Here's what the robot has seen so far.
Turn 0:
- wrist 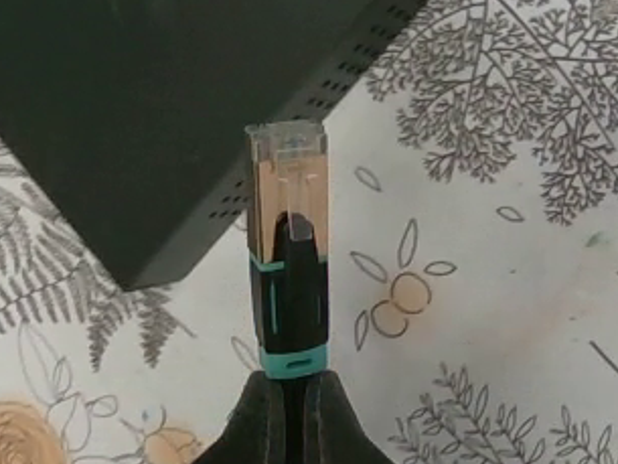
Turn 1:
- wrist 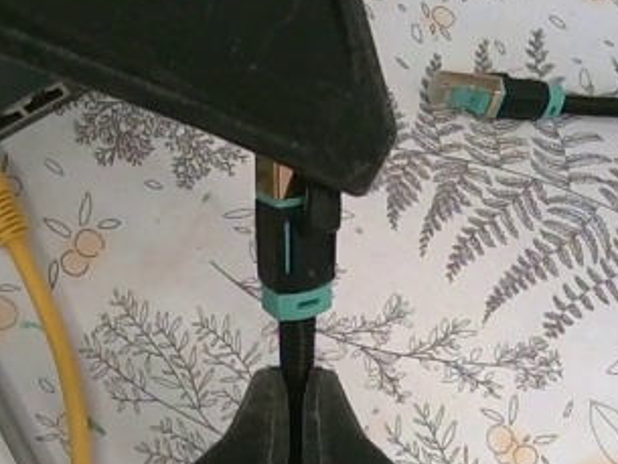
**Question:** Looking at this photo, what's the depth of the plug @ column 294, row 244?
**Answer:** 132 mm

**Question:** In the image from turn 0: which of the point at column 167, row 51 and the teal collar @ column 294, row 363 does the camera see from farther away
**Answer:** the point at column 167, row 51

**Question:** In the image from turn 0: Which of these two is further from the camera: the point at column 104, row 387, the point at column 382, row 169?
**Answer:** the point at column 104, row 387

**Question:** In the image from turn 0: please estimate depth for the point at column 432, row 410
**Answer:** 180 mm

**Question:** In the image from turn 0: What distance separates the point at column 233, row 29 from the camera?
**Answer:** 167 mm

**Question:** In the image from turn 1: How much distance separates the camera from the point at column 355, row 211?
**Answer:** 267 mm

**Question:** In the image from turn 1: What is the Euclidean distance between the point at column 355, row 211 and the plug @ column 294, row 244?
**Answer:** 137 mm

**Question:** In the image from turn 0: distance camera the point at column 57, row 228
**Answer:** 221 mm

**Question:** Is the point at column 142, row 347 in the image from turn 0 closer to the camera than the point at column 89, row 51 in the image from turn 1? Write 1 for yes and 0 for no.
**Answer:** 0

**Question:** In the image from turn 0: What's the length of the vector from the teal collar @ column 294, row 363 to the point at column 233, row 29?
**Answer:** 74 mm

